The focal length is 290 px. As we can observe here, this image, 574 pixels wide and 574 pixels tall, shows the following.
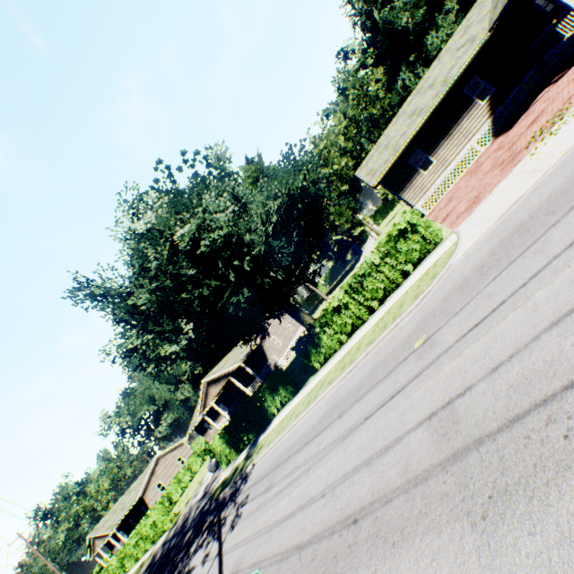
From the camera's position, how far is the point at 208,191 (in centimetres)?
1455

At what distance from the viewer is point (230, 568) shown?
29.0ft

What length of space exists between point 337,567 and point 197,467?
43771 millimetres

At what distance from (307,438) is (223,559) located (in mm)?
4734

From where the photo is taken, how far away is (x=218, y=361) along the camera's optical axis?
59.8m

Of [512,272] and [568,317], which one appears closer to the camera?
[568,317]

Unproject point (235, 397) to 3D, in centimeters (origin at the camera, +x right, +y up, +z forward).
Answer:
(-711, -1527, 3956)

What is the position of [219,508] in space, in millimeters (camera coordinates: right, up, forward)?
(-3622, -11826, 15352)

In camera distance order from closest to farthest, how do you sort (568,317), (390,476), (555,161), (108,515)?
(568,317) < (390,476) < (555,161) < (108,515)

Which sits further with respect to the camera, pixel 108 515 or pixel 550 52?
pixel 108 515

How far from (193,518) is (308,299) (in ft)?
199

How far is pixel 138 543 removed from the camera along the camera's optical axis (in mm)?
28844

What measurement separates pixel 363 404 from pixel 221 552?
7.97 metres

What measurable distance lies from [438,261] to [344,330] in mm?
6044

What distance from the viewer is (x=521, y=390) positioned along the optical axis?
4.17 meters

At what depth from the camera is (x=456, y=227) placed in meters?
12.5

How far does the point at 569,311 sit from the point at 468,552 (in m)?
3.64

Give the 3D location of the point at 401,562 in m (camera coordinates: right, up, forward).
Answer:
(1.59, -3.84, 4.00)

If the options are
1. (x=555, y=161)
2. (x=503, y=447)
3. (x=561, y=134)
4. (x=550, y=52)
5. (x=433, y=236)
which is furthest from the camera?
(x=550, y=52)

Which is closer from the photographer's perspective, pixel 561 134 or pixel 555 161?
pixel 555 161

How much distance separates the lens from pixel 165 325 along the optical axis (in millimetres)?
13086

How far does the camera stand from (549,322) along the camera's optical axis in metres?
4.57

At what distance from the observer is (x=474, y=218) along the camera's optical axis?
11047mm
